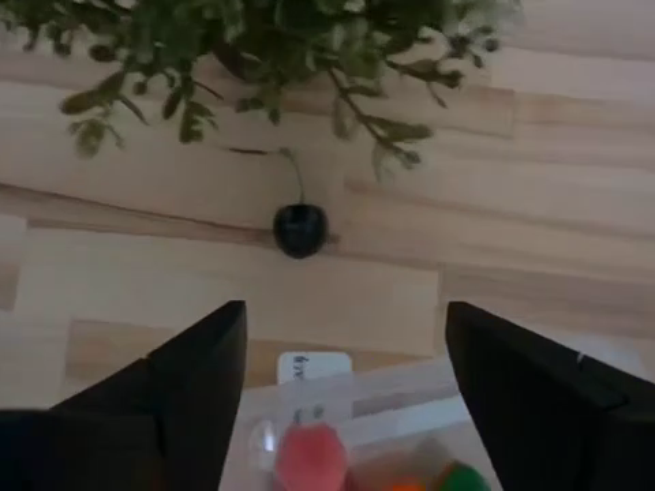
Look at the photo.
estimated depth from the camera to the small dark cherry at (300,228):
0.201 metres
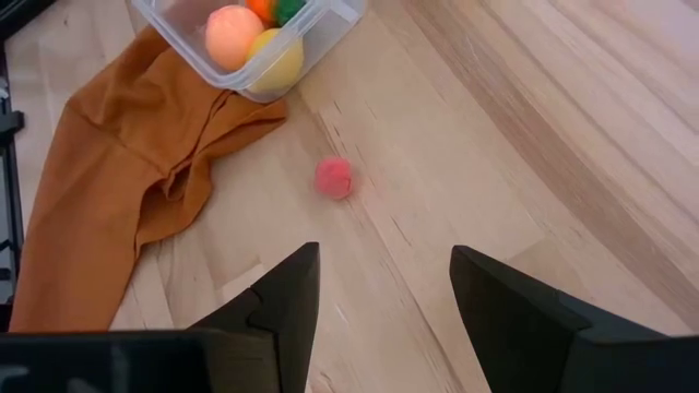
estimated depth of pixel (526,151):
0.243 metres
